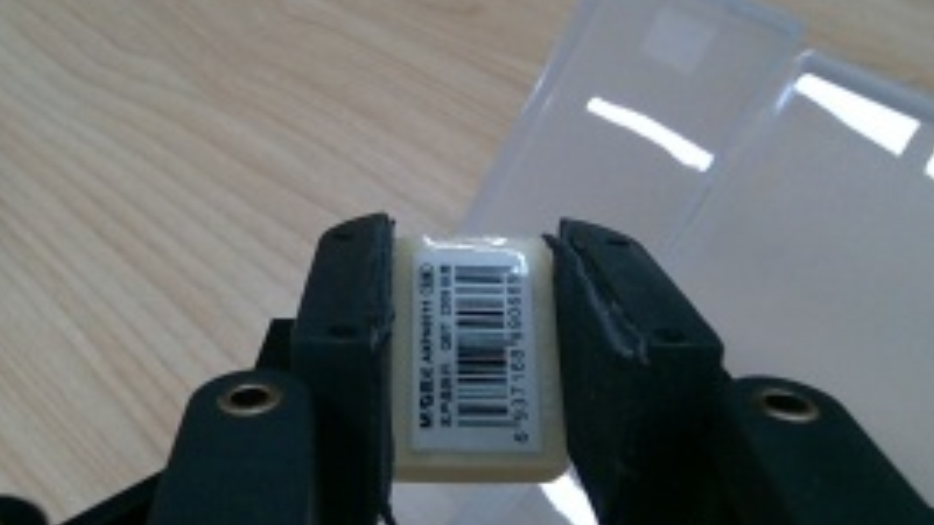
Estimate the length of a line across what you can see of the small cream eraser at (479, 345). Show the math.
Actual size ~ 3.2 cm
Endpoints: (479, 239), (479, 481)
Apparent size = 481 - 239 = 242 px
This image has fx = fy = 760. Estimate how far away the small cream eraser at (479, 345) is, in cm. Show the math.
Distance from the camera = focal length * actual size / apparent size = 760 * 3.2 / 242 = 10.0 cm
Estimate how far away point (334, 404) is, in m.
0.077
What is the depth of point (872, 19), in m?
0.262
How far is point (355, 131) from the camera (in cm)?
22.9
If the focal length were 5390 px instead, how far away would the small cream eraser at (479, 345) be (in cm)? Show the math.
Distance from the camera = focal length * actual size / apparent size = 5390 * 3.2 / 242 = 71.3 cm
